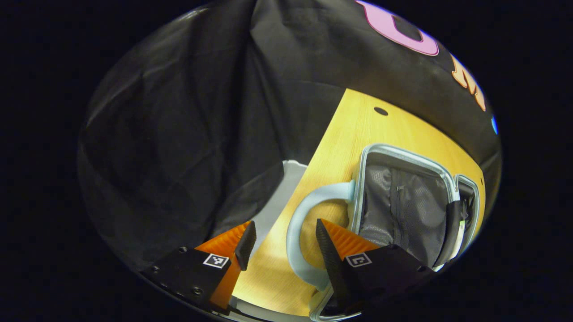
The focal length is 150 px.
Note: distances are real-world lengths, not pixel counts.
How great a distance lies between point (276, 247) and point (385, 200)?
0.174 m

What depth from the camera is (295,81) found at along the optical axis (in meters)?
0.490

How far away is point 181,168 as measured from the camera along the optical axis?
36.6 centimetres

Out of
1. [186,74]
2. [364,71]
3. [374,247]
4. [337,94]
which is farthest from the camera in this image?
[337,94]

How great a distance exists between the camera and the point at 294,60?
0.408m

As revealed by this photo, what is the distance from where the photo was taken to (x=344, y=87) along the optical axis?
0.460 meters

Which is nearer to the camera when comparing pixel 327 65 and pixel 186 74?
pixel 186 74

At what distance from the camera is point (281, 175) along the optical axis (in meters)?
0.915

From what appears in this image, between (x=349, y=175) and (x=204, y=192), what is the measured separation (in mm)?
522

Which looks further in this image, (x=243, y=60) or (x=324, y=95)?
(x=324, y=95)

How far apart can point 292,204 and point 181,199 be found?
1.430 feet

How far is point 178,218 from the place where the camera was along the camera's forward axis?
394 millimetres

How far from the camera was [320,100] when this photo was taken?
539 mm

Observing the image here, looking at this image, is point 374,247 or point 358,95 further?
point 358,95

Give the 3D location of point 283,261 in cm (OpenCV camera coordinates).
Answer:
(-0.5, 14.8, 14.8)

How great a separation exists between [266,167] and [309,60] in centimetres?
62.8

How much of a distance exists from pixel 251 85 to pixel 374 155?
1.657 feet

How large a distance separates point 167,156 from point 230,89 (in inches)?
12.52

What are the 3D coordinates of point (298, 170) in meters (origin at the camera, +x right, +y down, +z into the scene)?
(0.075, 0.050, 0.948)

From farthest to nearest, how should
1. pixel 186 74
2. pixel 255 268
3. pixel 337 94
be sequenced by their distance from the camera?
pixel 337 94
pixel 186 74
pixel 255 268

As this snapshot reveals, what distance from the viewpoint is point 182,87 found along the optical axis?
0.821ft

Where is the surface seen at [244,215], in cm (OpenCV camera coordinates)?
(-24.4, 34.1, 75.0)

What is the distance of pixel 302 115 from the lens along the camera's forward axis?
62.3 centimetres
